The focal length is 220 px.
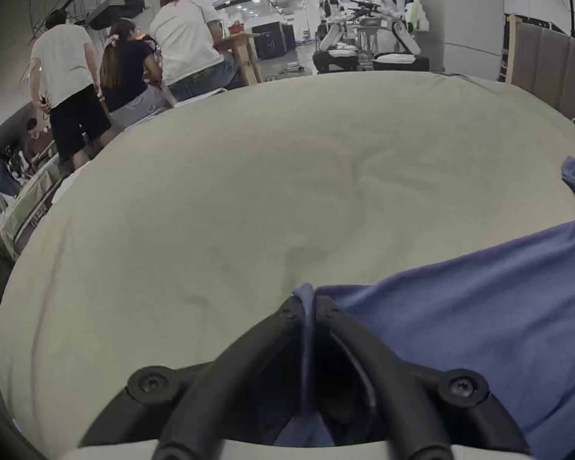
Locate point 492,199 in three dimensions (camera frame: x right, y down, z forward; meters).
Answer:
(0.221, -0.026, 0.160)

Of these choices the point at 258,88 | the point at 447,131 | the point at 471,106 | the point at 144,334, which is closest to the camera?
the point at 144,334

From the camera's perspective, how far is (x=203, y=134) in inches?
16.40

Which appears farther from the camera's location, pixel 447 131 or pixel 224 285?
pixel 447 131

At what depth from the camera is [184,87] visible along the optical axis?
91.6 cm

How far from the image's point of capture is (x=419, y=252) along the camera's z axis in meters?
0.151

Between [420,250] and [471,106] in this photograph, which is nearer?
[420,250]

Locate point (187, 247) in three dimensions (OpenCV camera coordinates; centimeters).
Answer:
(-10.1, 2.0, 20.5)

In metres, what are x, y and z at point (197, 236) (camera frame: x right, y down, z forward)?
(-0.093, 0.008, 0.213)

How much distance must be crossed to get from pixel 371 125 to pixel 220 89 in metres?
1.052

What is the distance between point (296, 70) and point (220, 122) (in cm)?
369.2

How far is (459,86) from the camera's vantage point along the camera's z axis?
0.429 m

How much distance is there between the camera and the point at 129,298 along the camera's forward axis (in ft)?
0.578

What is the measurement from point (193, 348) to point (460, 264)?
0.210 meters

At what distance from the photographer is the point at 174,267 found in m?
0.192

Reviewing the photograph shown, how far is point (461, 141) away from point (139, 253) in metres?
0.462

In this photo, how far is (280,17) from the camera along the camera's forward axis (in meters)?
4.407

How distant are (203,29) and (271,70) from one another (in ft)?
12.260

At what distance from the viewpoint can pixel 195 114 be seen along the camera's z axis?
22.28 inches

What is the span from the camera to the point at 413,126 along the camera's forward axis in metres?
0.283

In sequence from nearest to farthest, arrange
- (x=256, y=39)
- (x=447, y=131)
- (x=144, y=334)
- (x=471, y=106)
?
1. (x=144, y=334)
2. (x=447, y=131)
3. (x=471, y=106)
4. (x=256, y=39)

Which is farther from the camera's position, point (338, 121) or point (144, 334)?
point (338, 121)

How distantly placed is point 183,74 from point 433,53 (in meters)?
3.110
